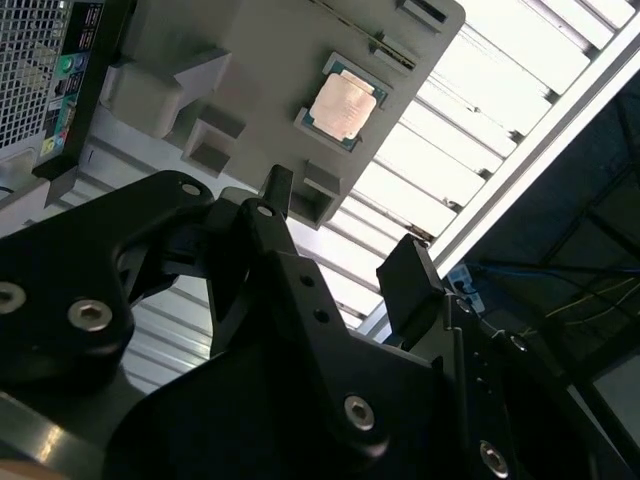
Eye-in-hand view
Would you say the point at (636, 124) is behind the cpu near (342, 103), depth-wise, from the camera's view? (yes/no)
Yes.
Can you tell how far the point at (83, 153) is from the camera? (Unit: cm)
~35.7cm.
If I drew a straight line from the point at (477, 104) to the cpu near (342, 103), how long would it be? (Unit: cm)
~11.6cm.
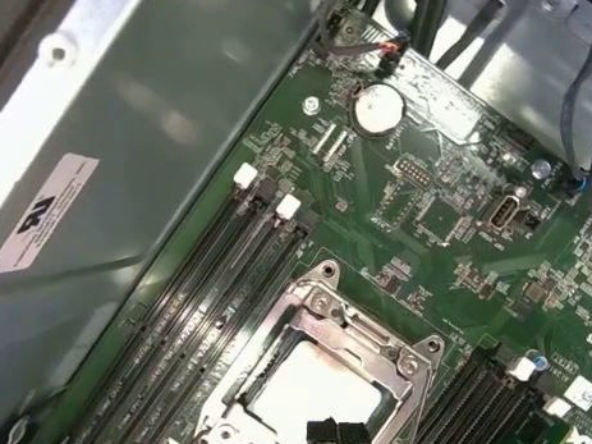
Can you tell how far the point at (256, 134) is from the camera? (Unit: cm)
~21.9cm.
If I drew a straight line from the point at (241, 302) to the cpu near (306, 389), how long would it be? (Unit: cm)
~4.6cm.
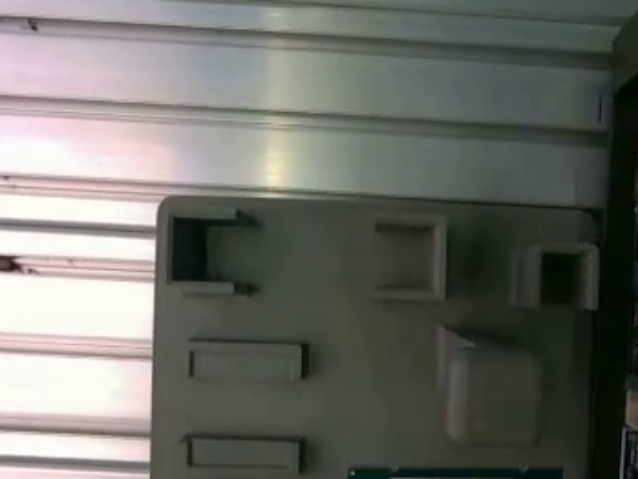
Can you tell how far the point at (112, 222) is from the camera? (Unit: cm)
~37.6cm.
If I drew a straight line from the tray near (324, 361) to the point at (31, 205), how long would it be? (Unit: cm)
~16.4cm.
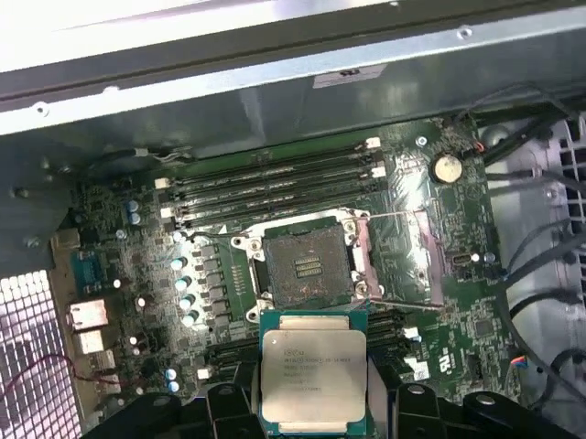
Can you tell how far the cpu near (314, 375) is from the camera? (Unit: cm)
~14.3cm.
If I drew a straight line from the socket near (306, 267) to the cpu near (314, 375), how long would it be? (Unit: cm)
~12.7cm.
